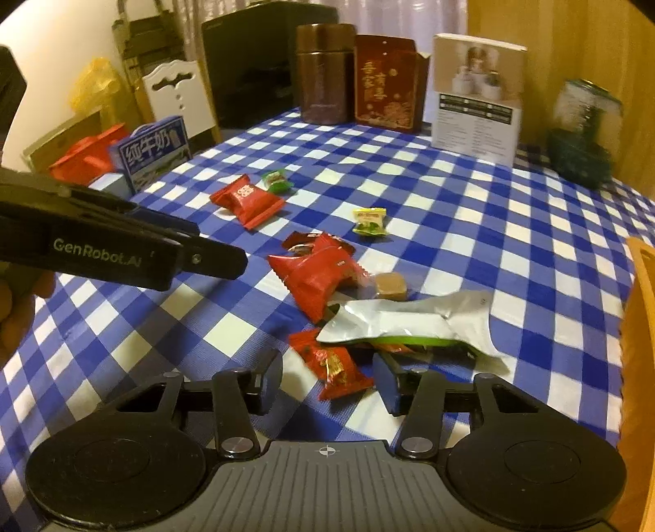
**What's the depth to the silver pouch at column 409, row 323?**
6.7 inches, roughly.

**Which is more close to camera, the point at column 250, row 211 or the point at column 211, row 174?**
It's the point at column 250, row 211.

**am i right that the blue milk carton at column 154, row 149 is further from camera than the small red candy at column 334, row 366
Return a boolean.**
true

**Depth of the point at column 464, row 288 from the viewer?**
Close to 8.4 inches.

